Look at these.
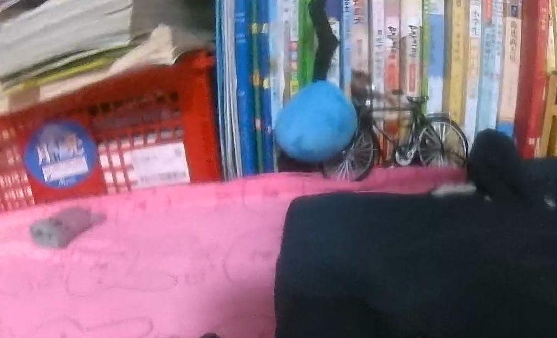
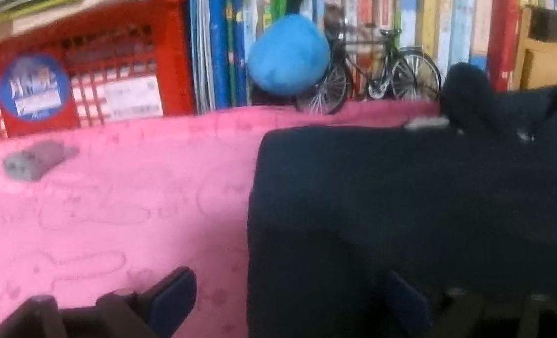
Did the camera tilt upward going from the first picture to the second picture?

no

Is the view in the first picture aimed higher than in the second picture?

yes

